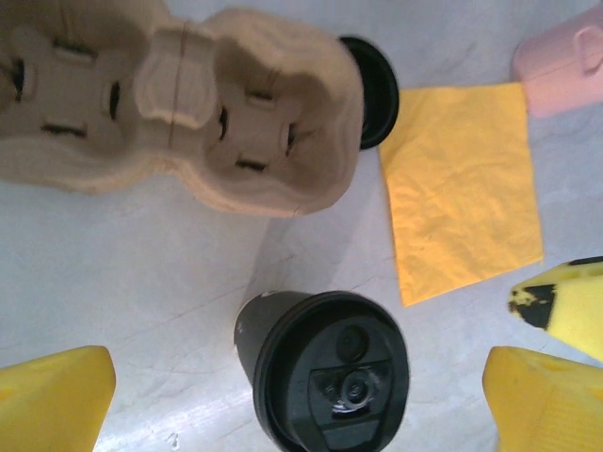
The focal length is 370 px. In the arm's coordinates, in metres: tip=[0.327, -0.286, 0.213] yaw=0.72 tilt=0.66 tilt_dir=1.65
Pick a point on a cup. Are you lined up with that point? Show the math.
Cup: pixel (325, 373)
Going straight down, the gripper lands at: (185, 290)
Error right in the picture ≈ 0.046 m
Error up in the picture ≈ -0.030 m
Picture right, in the arm's axes = (cos(yaw), sin(yaw)) = (cos(0.72), sin(0.72)) = (0.752, 0.659)
Picture up, in the arm's axes = (-sin(yaw), cos(yaw)) = (-0.659, 0.752)
Move = error right × picture right + error up × picture up = 0.046 × (0.752, 0.659) + (-0.030) × (-0.659, 0.752) = (0.054, 0.008) m
Target = tip + move = (0.327, -0.286) + (0.054, 0.008) = (0.381, -0.278) m
Length of the move = √(0.054² + 0.008²) = 0.055 m
Lined up (within 0.02 m)? 0.055 ≥ 0.02, so no
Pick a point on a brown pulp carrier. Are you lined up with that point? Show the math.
Brown pulp carrier: pixel (189, 94)
Going straight down, the gripper lands at: (185, 290)
Error right in the picture ≈ -0.014 m
Error up in the picture ≈ 0.105 m
Picture right, in the arm's axes = (cos(yaw), sin(yaw)) = (cos(0.72), sin(0.72)) = (0.752, 0.659)
Picture up, in the arm's axes = (-sin(yaw), cos(yaw)) = (-0.659, 0.752)
Move = error right × picture right + error up × picture up = -0.014 × (0.752, 0.659) + 0.105 × (-0.659, 0.752) = (-0.080, 0.070) m
Target = tip + move = (0.327, -0.286) + (-0.080, 0.070) = (0.247, -0.216) m
Length of the move = √((-0.080)² + 0.070²) = 0.106 m
Lined up (within 0.02 m)? 0.106 ≥ 0.02, so no
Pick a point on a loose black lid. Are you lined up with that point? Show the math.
Loose black lid: pixel (378, 86)
Going straight down, the gripper lands at: (185, 290)
Error right in the picture ≈ 0.155 m
Error up in the picture ≈ 0.169 m
Picture right, in the arm's axes = (cos(yaw), sin(yaw)) = (cos(0.72), sin(0.72)) = (0.752, 0.659)
Picture up, in the arm's axes = (-sin(yaw), cos(yaw)) = (-0.659, 0.752)
Move = error right × picture right + error up × picture up = 0.155 × (0.752, 0.659) + 0.169 × (-0.659, 0.752) = (0.005, 0.229) m
Target = tip + move = (0.327, -0.286) + (0.005, 0.229) = (0.332, -0.057) m
Length of the move = √(0.005² + 0.229²) = 0.229 m
Lined up (within 0.02 m)? 0.229 ≥ 0.02, so no
